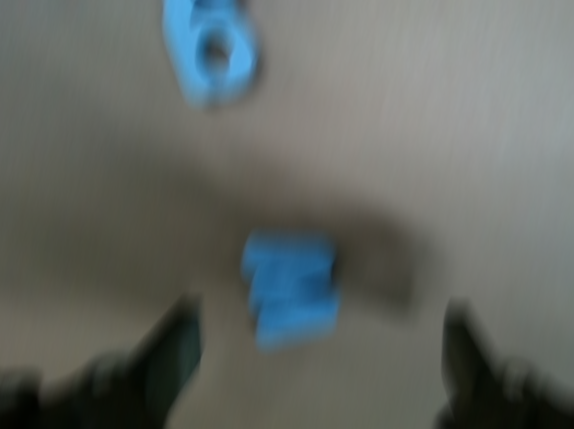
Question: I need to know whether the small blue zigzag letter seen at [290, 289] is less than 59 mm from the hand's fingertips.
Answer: Yes.

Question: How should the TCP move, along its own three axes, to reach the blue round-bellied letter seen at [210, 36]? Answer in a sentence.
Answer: The three-part move needed to put the fingertips on the blue round-bellied letter seen at [210, 36] is 32 mm left, 106 mm up and 26 mm back.

